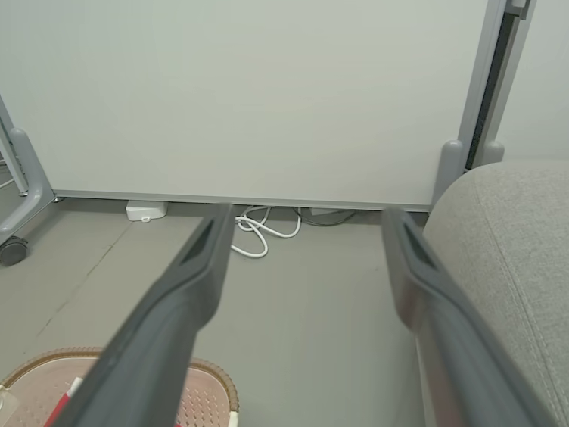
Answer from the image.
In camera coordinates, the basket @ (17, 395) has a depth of 0.46 m.
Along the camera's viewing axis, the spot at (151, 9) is 0.64 m out.
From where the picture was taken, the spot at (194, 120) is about 0.77 m away.
